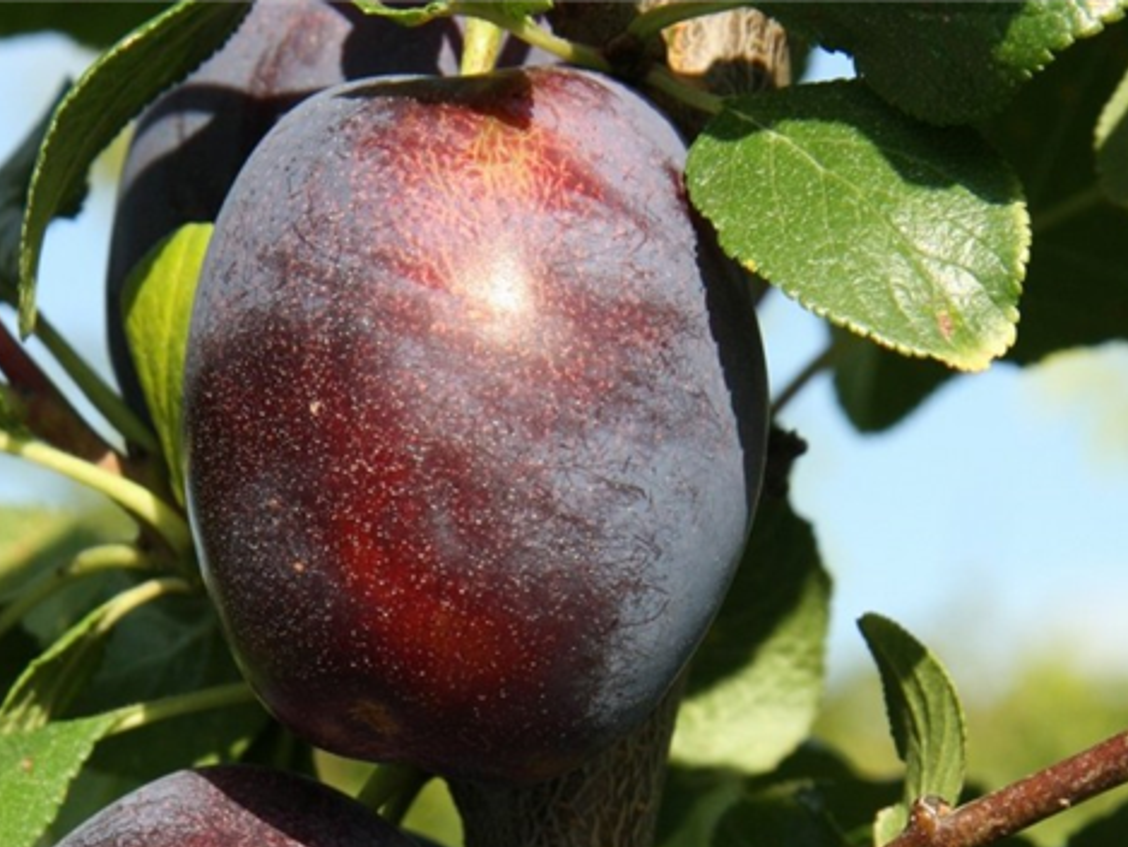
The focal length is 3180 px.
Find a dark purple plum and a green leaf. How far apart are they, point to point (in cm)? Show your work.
Dark purple plum: at (470, 419), depth: about 25.0 cm
Green leaf: at (869, 217), depth: about 26.2 cm
Offset in the image plane: about 3.7 cm
Depth offset = 26.2 - 25.0 = 1.2 cm
Straight-line distance = sqrt(offset in the image plane^2 + depth offset^2) = sqrt(3.7^2 + 1.2^2) = 3.9 cm
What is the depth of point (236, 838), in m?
0.27
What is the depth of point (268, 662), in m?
0.26
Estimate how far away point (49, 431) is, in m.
0.31
